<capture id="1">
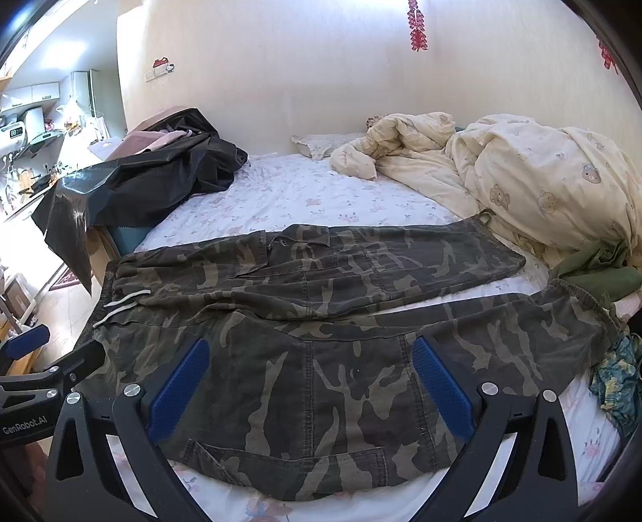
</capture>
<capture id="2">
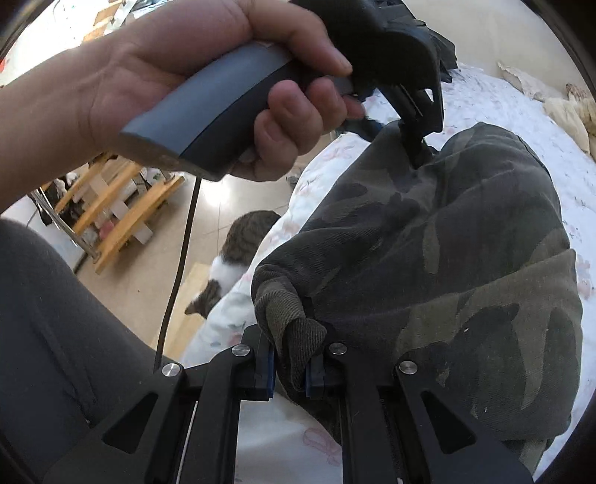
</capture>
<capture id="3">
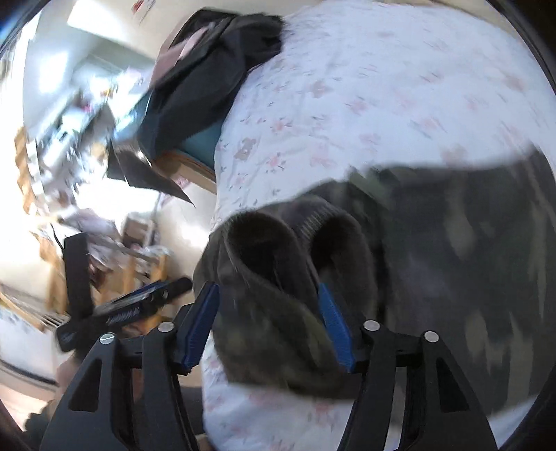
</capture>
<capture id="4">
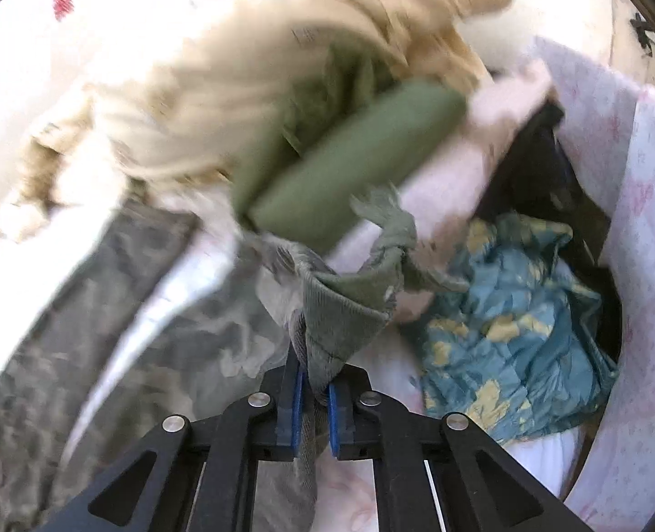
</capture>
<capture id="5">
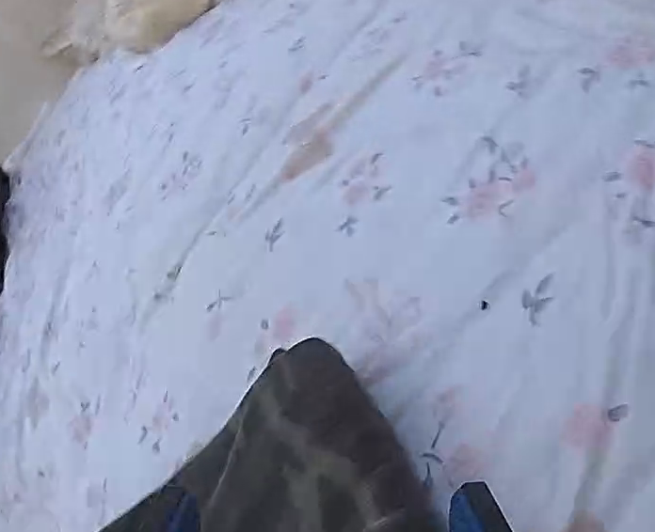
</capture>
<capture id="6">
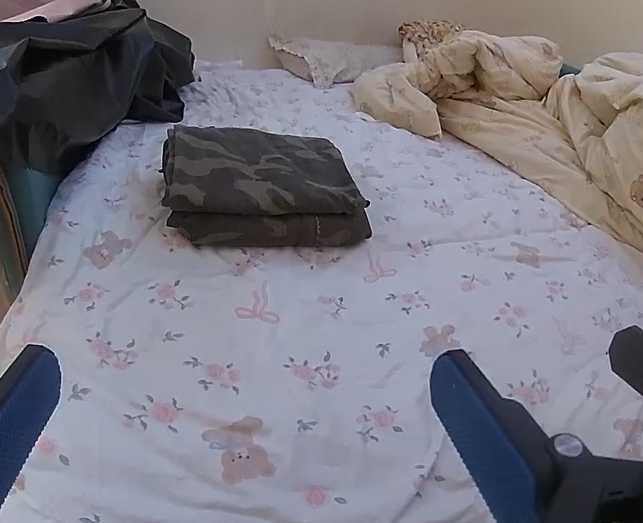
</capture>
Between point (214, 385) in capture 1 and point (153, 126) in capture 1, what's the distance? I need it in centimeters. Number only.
135.2

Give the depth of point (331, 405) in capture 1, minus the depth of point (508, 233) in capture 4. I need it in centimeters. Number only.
9.3

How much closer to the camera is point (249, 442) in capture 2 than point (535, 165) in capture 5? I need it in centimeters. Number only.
15.6

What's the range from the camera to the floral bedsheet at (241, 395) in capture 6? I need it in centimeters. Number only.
35.5

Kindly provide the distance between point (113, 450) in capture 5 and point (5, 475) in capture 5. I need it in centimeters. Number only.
24.8

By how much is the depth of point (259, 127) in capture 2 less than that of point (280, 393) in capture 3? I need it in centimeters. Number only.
14.3

